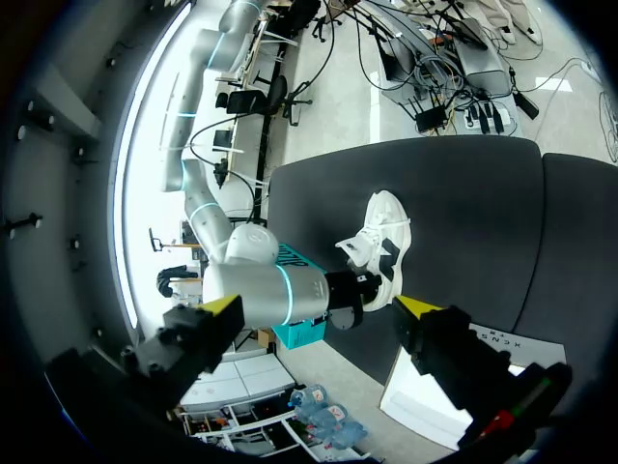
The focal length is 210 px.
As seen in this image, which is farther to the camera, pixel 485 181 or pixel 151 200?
pixel 151 200

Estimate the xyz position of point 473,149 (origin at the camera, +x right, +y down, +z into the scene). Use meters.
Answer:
(0.327, -0.159, 0.297)

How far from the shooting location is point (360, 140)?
155.3 centimetres

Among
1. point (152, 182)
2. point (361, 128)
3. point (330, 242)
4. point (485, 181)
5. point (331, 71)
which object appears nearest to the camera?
point (485, 181)

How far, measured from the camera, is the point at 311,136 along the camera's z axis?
2.171 m

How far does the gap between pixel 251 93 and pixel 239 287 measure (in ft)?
9.159

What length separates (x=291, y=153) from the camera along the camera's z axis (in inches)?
102.08

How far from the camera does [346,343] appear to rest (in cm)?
61.3

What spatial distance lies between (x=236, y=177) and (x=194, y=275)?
5.576 feet

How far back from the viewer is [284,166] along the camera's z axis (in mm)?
1016

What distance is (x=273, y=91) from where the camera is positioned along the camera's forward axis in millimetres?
2090

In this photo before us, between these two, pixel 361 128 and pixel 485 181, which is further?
pixel 361 128

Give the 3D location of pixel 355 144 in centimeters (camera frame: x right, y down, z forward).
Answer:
(35.6, -69.8, 159.9)

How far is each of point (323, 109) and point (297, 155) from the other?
686 mm

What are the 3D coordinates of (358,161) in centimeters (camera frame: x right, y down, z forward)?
(13.6, -19.6, 58.2)

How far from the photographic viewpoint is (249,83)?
2.586m

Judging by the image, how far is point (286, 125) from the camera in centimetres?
272.0

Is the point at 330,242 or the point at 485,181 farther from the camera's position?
the point at 330,242

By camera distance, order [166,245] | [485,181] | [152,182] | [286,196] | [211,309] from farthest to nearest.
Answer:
[152,182] → [166,245] → [286,196] → [485,181] → [211,309]

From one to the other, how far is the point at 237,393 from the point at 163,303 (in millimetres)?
1971

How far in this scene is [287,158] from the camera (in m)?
2.677

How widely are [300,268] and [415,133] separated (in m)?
1.232

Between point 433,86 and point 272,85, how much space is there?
2.091 meters
